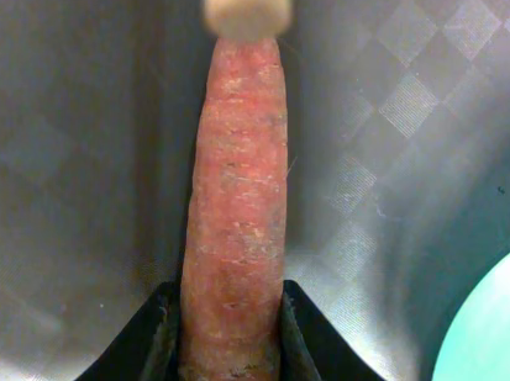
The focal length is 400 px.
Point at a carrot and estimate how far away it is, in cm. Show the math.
Pixel: (234, 264)
Edges: (189, 209), (284, 213)
Apparent span = √((284 - 189)² + (213 - 209)²) = 95 px
Actual span ≈ 2.0 cm
Distance = focal length · actual span / apparent span = 400 · 2.0 / 95 = 8.4 cm
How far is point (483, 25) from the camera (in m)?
0.10
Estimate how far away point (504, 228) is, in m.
0.11
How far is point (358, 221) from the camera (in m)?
0.10
